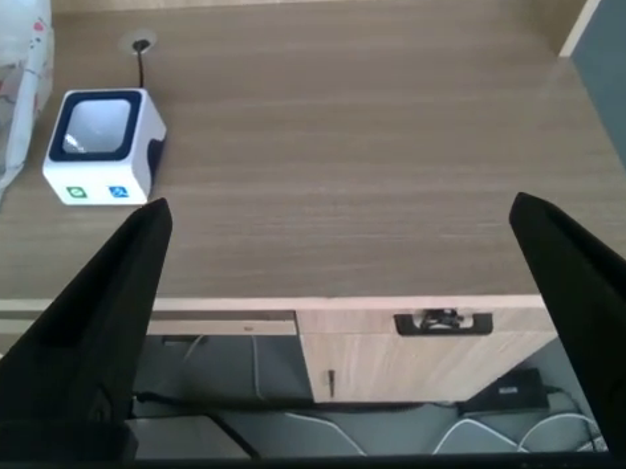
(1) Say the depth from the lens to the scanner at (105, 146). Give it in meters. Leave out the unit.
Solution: 0.43
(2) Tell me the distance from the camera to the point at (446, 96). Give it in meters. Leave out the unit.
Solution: 0.54
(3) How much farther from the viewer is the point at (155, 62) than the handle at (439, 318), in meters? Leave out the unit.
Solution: 0.13
